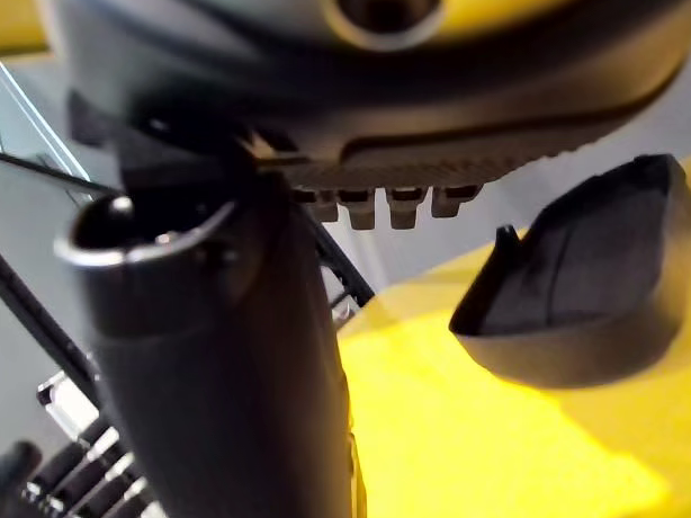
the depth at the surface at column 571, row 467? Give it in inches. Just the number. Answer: 5.2
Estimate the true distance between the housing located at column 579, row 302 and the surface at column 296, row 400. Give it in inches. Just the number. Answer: 9.2
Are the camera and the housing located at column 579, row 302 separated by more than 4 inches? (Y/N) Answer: Y
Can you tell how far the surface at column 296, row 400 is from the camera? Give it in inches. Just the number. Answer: 2.4
